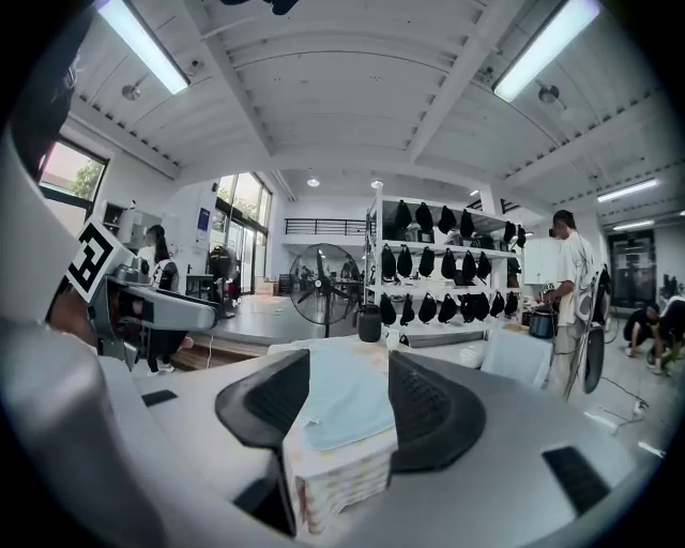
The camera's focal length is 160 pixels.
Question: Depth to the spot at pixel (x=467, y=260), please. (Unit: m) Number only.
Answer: 1.38

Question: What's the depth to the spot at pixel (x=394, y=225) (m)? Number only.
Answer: 1.54

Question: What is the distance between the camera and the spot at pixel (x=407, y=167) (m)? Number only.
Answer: 1.98

